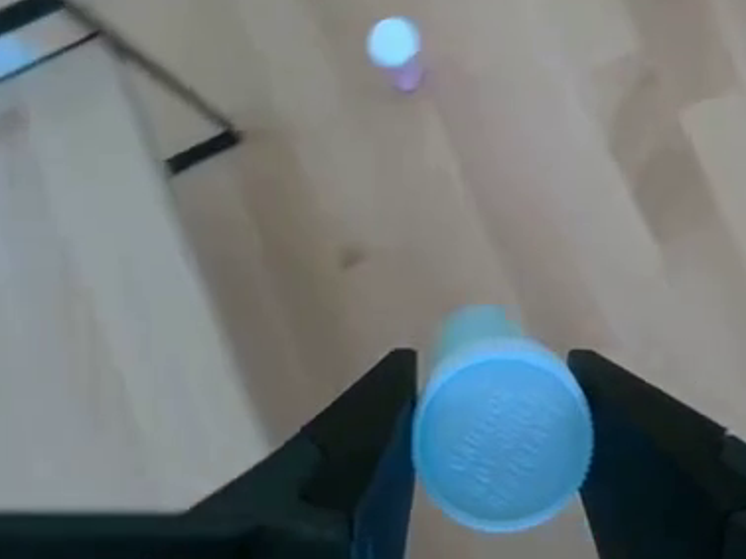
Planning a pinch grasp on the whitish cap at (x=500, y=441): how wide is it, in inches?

1.0in

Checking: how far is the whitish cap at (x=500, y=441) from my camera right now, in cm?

8.4cm

